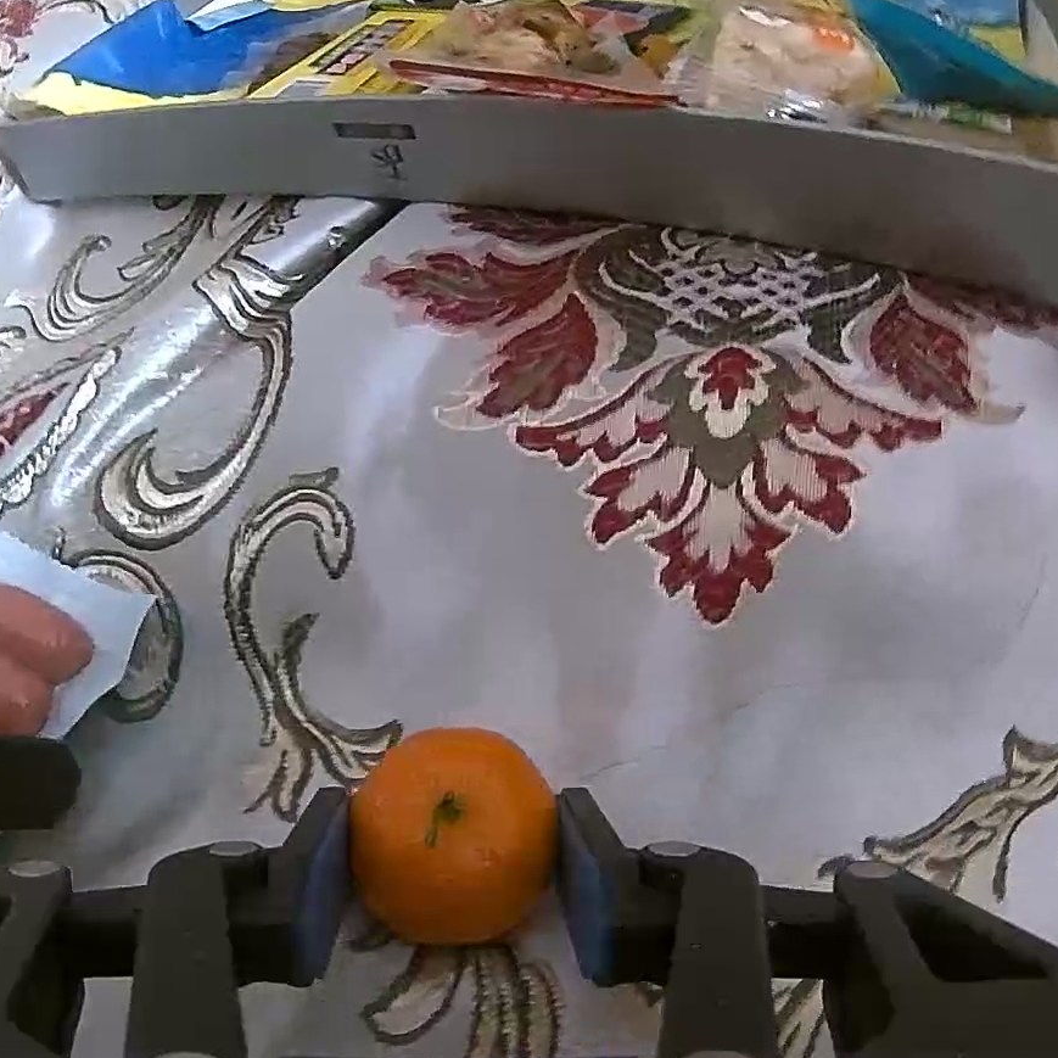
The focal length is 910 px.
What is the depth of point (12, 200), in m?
0.299
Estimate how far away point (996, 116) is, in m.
0.167
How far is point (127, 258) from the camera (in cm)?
28.2
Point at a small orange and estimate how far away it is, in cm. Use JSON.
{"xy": [453, 823], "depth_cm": 12.6}
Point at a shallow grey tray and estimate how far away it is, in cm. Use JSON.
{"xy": [1001, 219], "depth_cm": 15.9}
